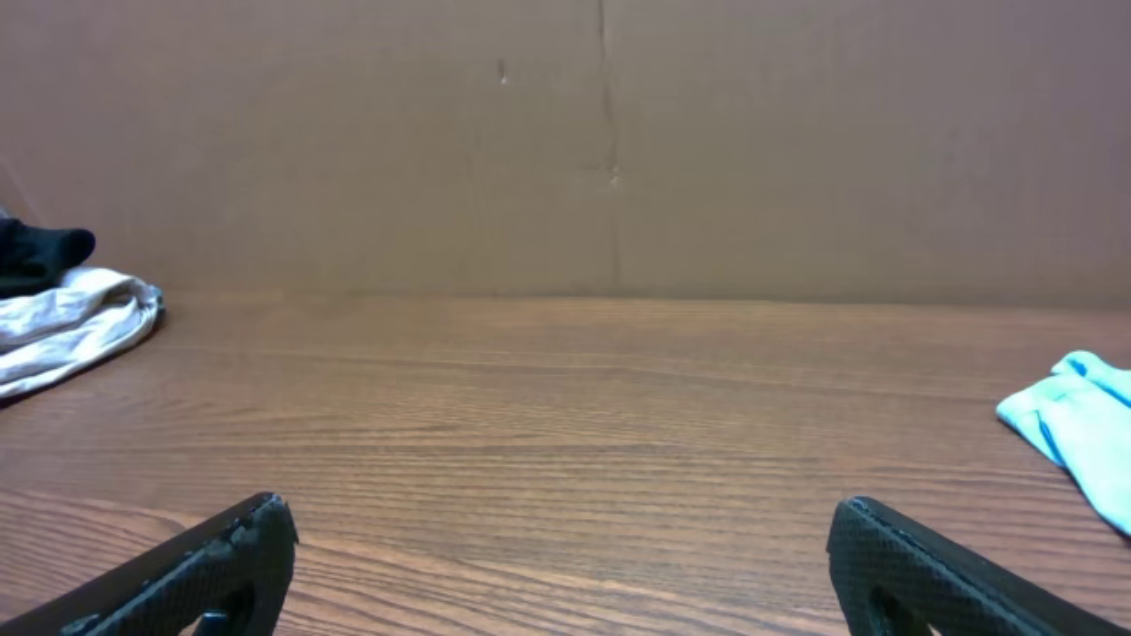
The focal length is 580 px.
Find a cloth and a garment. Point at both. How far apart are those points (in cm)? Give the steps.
Cloth: at (68, 325), depth: about 59.2 cm
Garment: at (41, 253), depth: about 59.6 cm
Difference across the image: about 8.2 cm
Depth difference = 59.6 - 59.2 = 0.4 cm
Straight-line distance = sqrt(difference across the image^2 + depth difference^2) = sqrt(8.2^2 + 0.4^2) = 8.2 cm
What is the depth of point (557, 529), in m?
0.343
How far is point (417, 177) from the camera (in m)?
0.633
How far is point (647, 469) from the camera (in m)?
0.386
